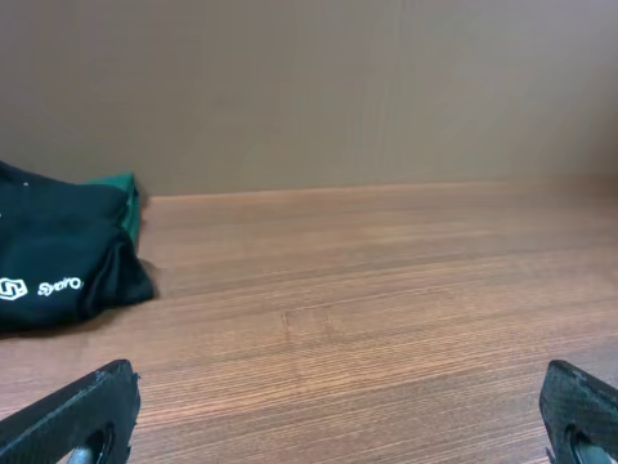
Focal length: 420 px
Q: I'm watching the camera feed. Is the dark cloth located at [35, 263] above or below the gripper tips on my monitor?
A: In the shot, the dark cloth located at [35, 263] is above the gripper tips.
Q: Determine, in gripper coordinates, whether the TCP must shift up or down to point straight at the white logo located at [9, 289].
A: To aim directly at the white logo located at [9, 289], the end effector must shift, in its own frame, down.
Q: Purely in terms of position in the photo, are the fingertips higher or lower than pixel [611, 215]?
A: The fingertips are lower in the photo.
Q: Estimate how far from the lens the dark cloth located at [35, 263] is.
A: It's roughly 0.350 meters from the lens.
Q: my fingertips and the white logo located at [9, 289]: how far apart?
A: Estimated at 0.355 meters.
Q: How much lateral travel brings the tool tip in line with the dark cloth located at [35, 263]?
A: 0.261 meters to the left to line up with the dark cloth located at [35, 263].
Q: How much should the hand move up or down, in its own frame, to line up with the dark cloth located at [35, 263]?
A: The TCP, moving up or down in the gripper frame to center on the dark cloth located at [35, 263], needs to go 0.105 meters down.
